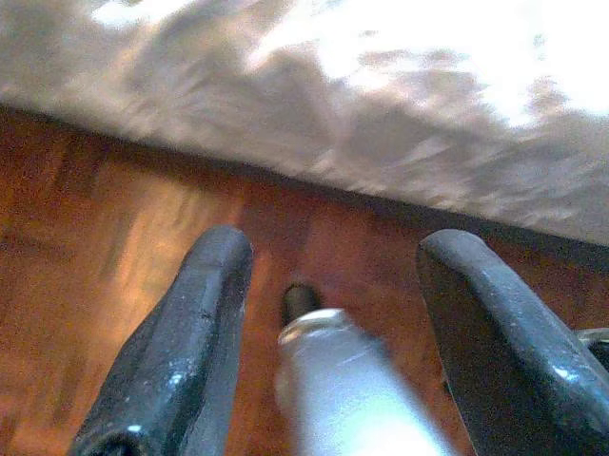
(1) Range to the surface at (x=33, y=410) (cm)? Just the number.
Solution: 65.1
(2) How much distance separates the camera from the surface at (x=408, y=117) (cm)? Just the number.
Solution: 29.1
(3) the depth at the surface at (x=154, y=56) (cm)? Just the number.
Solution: 29.1
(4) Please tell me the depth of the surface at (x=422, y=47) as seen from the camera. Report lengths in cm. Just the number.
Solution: 24.7
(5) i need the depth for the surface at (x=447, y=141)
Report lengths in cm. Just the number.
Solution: 31.6
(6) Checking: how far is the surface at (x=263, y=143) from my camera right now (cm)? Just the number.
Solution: 37.7
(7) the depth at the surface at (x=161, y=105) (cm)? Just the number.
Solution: 35.9
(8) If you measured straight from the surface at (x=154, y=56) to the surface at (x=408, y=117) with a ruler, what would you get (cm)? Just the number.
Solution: 20.0
